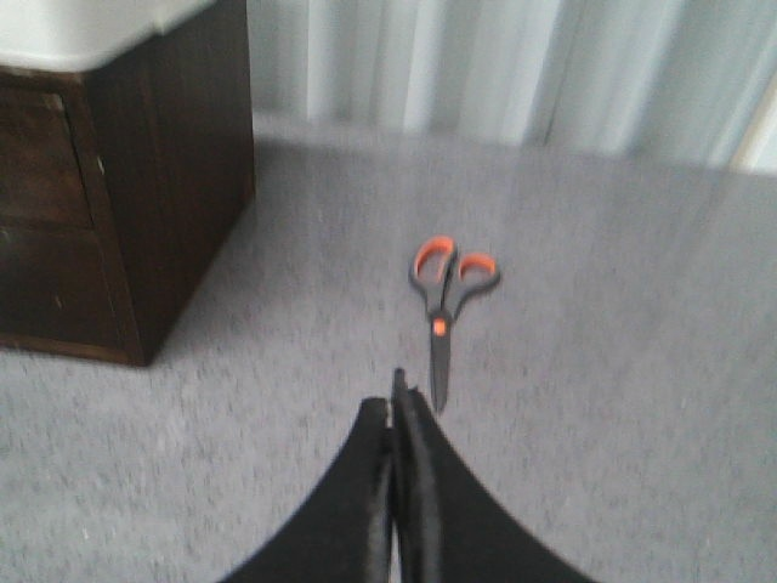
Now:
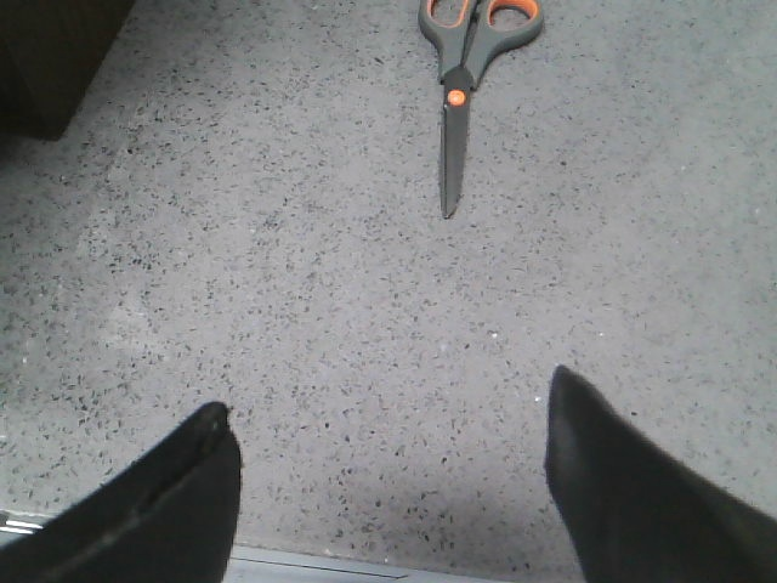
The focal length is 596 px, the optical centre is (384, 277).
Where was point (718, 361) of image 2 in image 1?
[667, 523]
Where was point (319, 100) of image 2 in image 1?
[338, 333]
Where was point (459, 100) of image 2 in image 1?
[442, 329]
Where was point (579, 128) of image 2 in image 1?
[535, 346]
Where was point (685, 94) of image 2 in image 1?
[614, 319]
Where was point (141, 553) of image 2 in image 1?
on the gripper
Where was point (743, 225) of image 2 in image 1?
[673, 415]
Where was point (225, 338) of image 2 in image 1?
[267, 512]
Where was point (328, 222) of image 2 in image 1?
[346, 420]
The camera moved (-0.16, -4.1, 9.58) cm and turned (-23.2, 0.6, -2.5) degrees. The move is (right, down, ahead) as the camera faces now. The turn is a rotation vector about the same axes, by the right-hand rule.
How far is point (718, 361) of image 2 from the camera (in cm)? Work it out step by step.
Match in image 1: (667, 523)
Lens distortion: small
Without the rotation = (667, 523) rotated by (23.2, -0.6, 2.5) degrees = (632, 279)
Shift in x = 632 - 718 = -86 px
Pixels from centre = 632 - 384 = 248 px
Depth = (focal length · move right - pixels from centre · move ahead) / shift = (596 · (-0.16) - 248 · 9.58) / (-86) = (-95.36 - 2375.84) / (-86) = -2471.2 / (-86) = 28.7 cm
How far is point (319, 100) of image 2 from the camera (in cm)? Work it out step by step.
Match in image 1: (338, 333)
Lens distortion: small
Without the rotation = (338, 333) rotated by (23.2, -0.6, 2.5) degrees = (332, 83)
Shift in y = 83 - 100 = -17 px
Pixels from centre = 83 - 277 = -194 px
Depth = (focal length · move down - pixels from centre · move ahead) / shift = (596 · (-4.1) - (-194) · 9.58) / (-17) = (-2443.6 - (-1858.52)) / (-17) = -585.08 / (-17) = 34.4 cm
